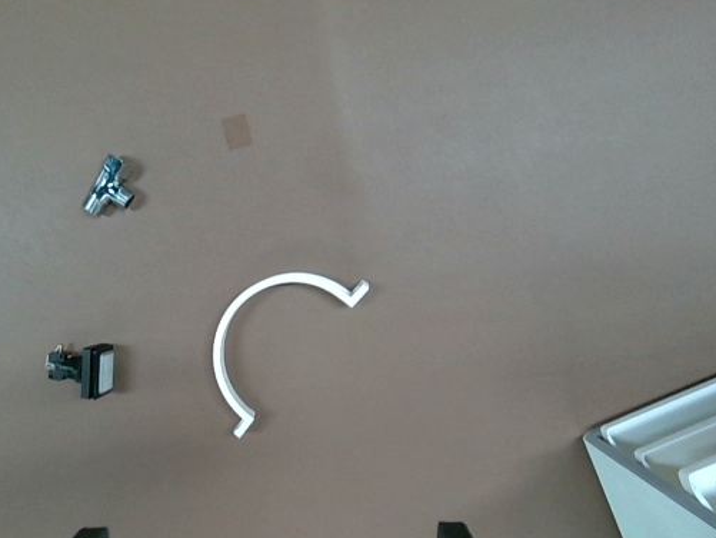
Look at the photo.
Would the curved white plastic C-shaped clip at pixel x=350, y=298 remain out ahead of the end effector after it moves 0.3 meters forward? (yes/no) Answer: Yes.
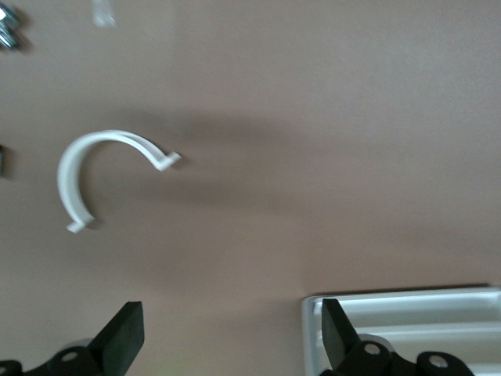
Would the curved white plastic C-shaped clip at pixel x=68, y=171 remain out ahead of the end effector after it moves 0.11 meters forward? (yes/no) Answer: Yes.
